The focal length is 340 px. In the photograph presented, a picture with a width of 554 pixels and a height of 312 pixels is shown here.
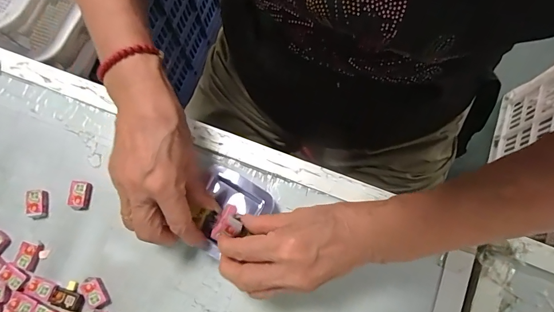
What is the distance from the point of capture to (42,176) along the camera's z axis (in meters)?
0.344

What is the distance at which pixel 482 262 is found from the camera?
31.7cm

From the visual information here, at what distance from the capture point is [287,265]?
0.237 metres

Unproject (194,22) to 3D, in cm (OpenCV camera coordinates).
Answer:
(-25.0, -40.2, 105.1)

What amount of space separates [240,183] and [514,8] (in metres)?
0.282

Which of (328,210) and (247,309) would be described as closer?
(328,210)

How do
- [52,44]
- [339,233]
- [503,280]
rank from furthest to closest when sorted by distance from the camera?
[52,44], [503,280], [339,233]

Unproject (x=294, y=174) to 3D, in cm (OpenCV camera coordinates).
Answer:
(1.8, 2.0, 34.0)

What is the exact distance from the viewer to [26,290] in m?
0.307

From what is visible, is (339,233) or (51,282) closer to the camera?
(339,233)

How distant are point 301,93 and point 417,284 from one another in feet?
0.773

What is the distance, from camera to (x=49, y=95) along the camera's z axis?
0.371 m

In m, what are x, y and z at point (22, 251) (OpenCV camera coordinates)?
(-0.248, 0.093, 0.319)

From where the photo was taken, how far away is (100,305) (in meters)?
0.306

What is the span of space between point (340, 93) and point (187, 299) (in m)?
0.265

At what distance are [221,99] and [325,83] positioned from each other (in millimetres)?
170

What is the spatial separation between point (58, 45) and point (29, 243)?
33.1 cm

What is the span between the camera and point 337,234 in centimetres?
23.8

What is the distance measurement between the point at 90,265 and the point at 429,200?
0.310 m

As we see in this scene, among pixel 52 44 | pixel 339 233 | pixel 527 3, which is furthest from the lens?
pixel 52 44

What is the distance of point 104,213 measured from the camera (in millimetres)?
334

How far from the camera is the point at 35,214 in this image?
0.330m

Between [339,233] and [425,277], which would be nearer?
[339,233]
